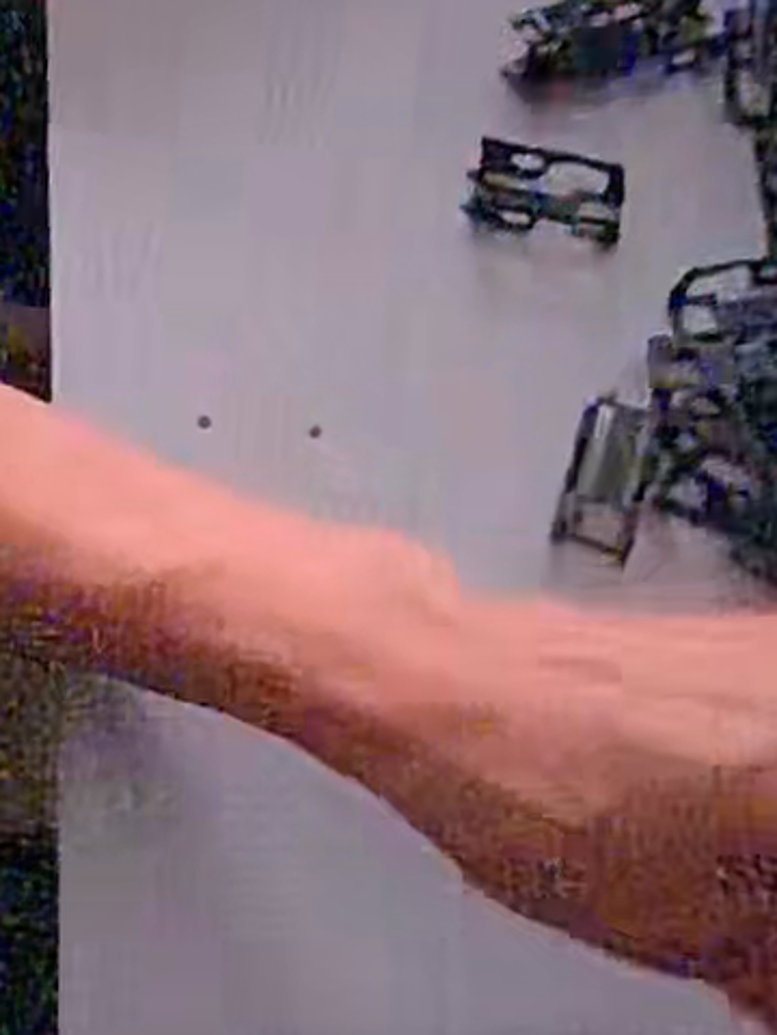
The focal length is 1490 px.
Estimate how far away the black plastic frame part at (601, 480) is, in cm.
35.3
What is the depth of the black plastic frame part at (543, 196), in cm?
38.6
